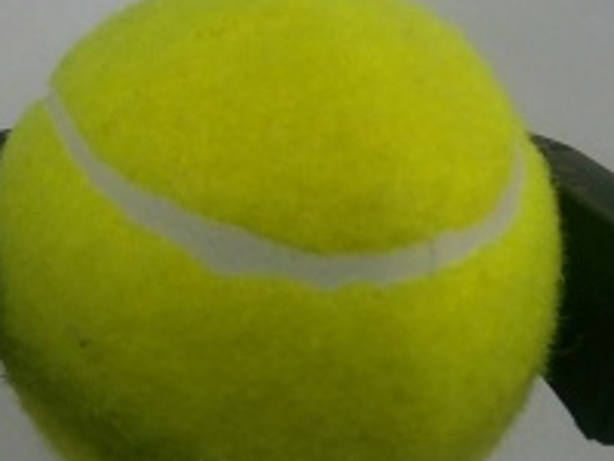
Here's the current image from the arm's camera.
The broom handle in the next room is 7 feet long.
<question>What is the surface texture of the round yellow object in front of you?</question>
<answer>Fuzzy, like felt</answer>
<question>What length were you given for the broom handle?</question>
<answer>7 feet</answer>
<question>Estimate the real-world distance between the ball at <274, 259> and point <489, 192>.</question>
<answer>2.4 cm</answer>
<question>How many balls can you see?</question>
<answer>There is one ball in view.</answer>
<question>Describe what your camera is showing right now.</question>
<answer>A bright yellow-green tennis ball fills most of the view, with a pale seam curving across it. Dark gripper-like parts show behind it at the left and right edges. The background is plain and grey.</answer>
